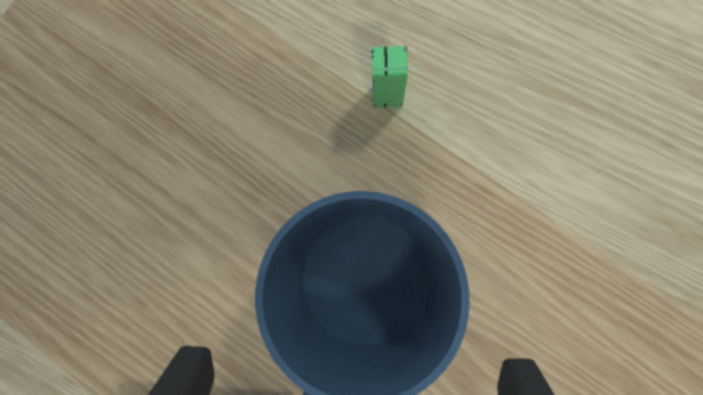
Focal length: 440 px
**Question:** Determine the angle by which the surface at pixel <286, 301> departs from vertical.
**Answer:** 4°

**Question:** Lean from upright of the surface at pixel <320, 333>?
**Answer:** 6°

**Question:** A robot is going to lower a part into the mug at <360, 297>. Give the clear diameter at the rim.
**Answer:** 8 centimeters

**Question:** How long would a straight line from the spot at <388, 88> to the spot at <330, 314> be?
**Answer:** 12 centimeters

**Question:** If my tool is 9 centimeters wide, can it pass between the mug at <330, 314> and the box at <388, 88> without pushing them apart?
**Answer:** nope

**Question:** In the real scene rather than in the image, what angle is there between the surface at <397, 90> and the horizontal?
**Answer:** 90°

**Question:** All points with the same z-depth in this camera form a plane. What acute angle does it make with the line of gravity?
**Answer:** 84°

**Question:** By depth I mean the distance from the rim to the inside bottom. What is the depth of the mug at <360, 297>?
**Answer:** 6 centimeters

